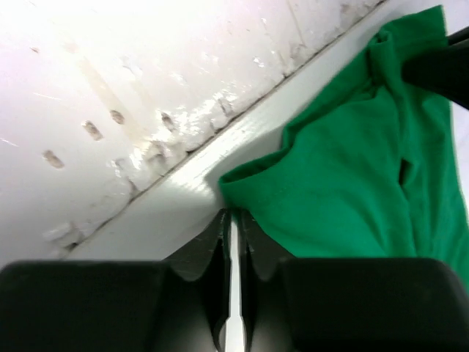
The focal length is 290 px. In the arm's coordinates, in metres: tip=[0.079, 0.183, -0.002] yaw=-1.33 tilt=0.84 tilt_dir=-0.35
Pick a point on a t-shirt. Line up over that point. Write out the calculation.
T-shirt: at (352, 162)
Going straight down, the gripper lands at: (231, 215)
Offset right in the picture ~ 0.086 m
Offset up in the picture ~ 0.021 m
Picture right, in the arm's axes = (cos(yaw), sin(yaw)) = (cos(-1.33), sin(-1.33)) = (0.238, -0.971)
Picture up, in the arm's axes = (-sin(yaw), cos(yaw)) = (0.971, 0.238)
Move = offset right * picture right + offset up * picture up = 0.086 * (0.238, -0.971) + 0.021 * (0.971, 0.238) = (0.041, -0.079) m
Target = tip + move = (0.079, 0.183) + (0.041, -0.079) = (0.120, 0.104) m
Length of the move = sqrt(0.041**2 + (-0.079)**2) = 0.089 m
Lined up before the move (within 0.02 m)? 0.089 >= 0.02, so no
